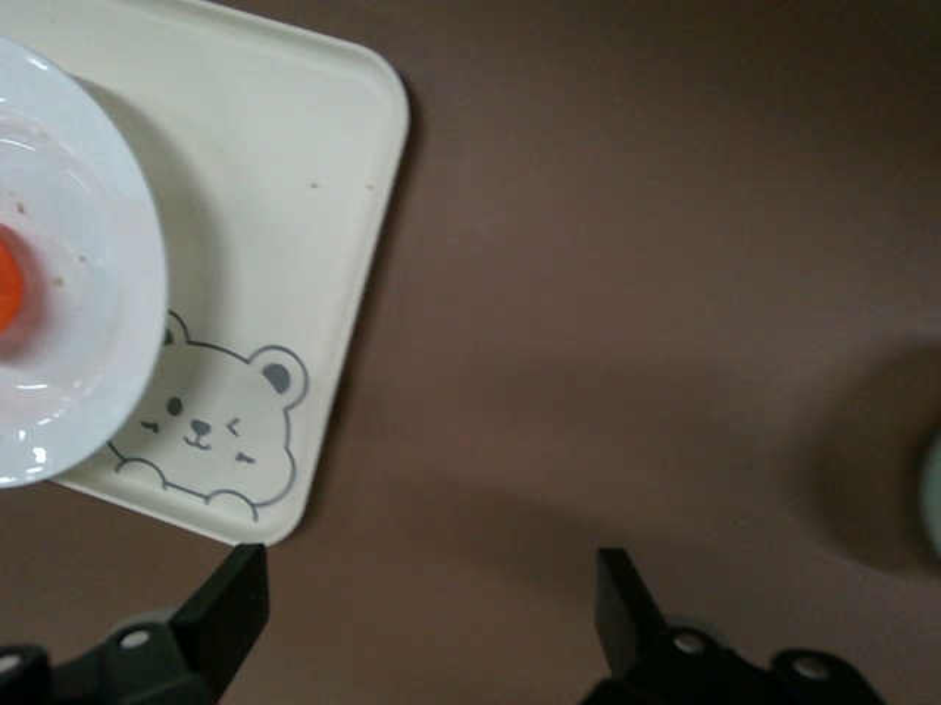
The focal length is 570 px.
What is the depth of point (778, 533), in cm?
28.5
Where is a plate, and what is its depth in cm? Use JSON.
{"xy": [80, 279], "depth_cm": 30.5}
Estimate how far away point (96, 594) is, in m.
0.332
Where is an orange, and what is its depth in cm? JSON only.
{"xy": [8, 310], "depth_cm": 30.5}
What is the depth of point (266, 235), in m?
0.292
